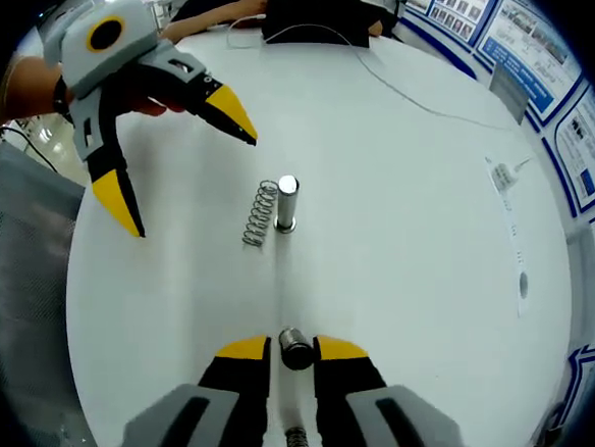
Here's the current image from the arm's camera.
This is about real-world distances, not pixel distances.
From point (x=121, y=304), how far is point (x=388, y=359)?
22.5 centimetres
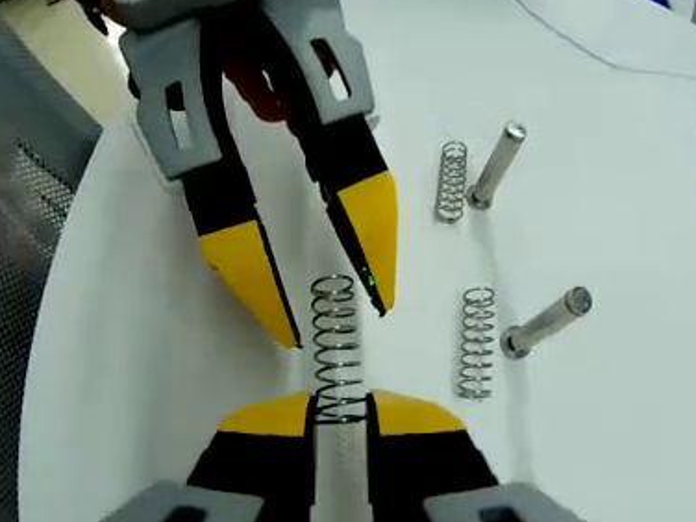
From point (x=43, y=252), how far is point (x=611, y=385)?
35.0 centimetres
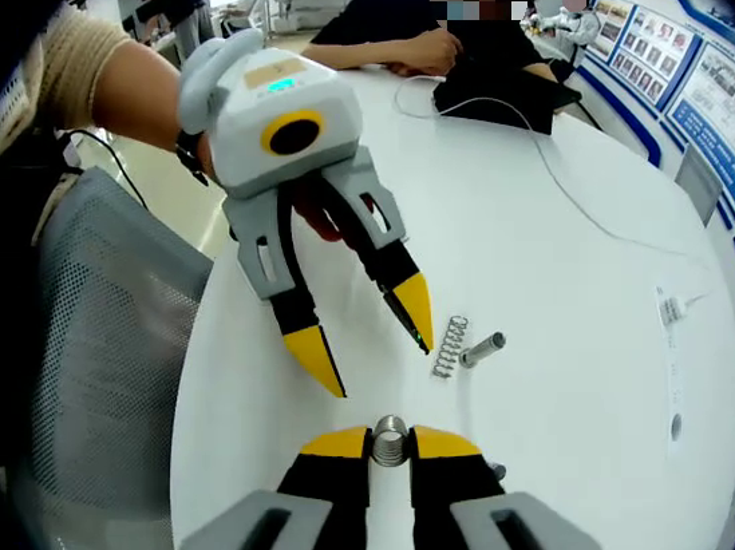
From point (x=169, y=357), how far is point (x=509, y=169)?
46.6 centimetres
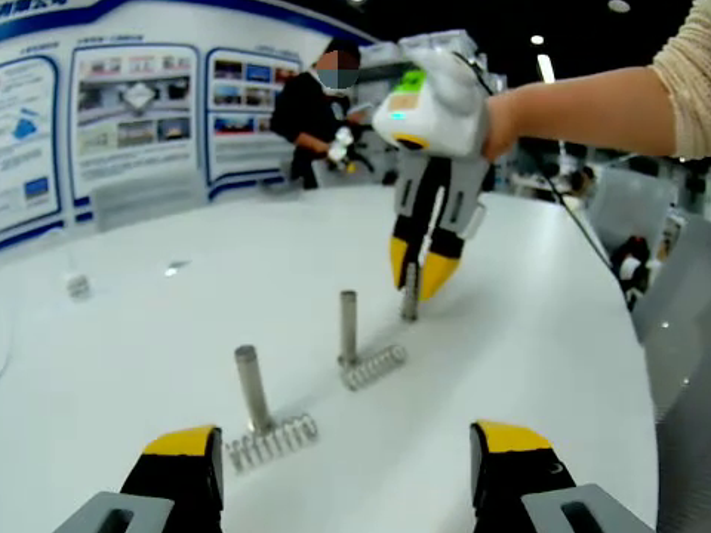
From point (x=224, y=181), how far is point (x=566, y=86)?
234.8 centimetres
